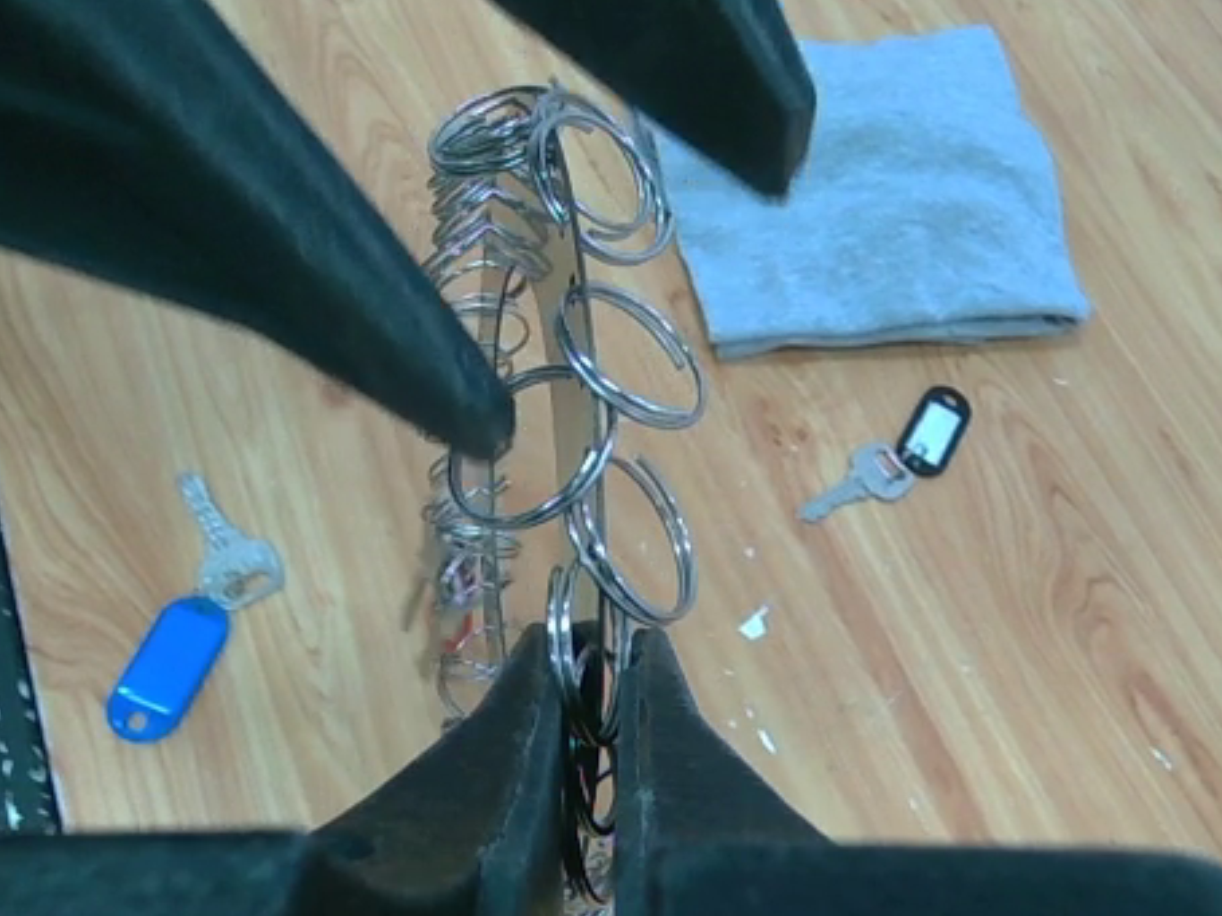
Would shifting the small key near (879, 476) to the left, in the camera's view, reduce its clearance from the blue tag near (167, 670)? Yes
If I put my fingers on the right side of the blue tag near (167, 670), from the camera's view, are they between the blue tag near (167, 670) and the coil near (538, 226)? Yes
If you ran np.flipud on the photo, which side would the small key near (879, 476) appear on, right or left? Right
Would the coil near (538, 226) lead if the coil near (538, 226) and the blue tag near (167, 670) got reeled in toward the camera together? Yes
